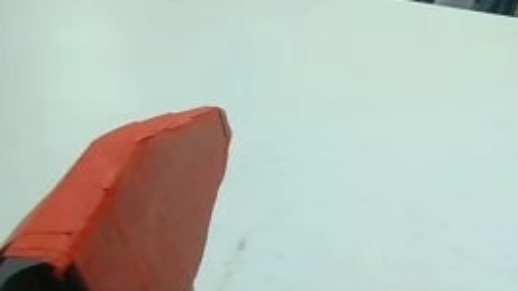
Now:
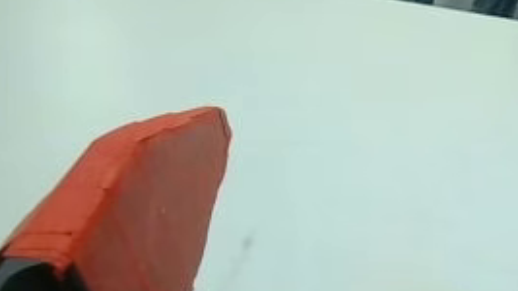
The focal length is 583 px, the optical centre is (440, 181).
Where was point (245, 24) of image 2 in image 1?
[244, 24]
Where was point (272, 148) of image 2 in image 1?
[271, 148]
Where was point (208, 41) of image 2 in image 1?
[207, 41]
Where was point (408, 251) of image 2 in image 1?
[407, 250]
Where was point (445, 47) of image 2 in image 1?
[444, 45]
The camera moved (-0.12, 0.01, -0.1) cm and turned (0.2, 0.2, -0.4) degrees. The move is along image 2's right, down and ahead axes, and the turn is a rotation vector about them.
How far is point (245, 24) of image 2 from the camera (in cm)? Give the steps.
In image 1: (244, 24)
Lens distortion: small
Corrected for the turn = (244, 24) rotated by (-0.2, -0.2, 0.4) degrees = (243, 25)
Disparity in x = 243 - 245 = -2 px, too small to triangulate
Depth by eye ~ 46.1 cm
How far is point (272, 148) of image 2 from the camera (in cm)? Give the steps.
In image 1: (271, 148)
Lens distortion: small
Corrected for the turn = (271, 148) rotated by (-0.2, -0.2, 0.4) degrees = (269, 149)
Disparity in x = 269 - 272 = -3 px, too small to triangulate
Depth by eye ~ 28.5 cm
